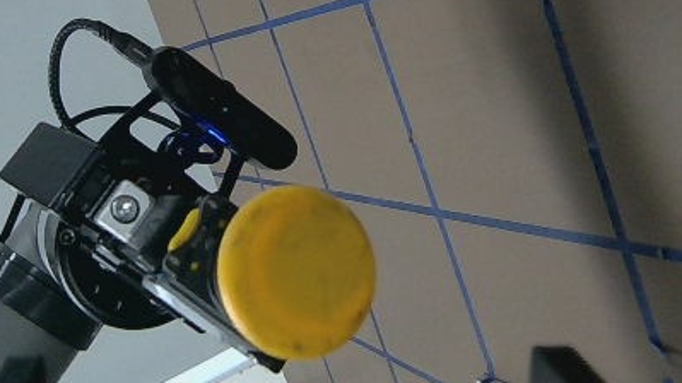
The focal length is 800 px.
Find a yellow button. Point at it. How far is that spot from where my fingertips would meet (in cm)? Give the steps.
Where the fingertips would meet: at (284, 370), depth ~ 16.0 cm
Yellow button: at (296, 255), depth ~ 26.5 cm
Forward = object depth - fingertip depth = 26.5 - 16.0 = 10.5 cm
Right of the fingertips ~ 1.2 cm
Down from the fingertips ~ 0.0 cm
Distance = sqrt(forward**2 + right**2 + down**2) = sqrt(10.5**2 + 1.2**2 + 0.0**2) = 10.6 cm
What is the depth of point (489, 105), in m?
0.69
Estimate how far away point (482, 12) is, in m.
0.66
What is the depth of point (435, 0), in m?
0.71
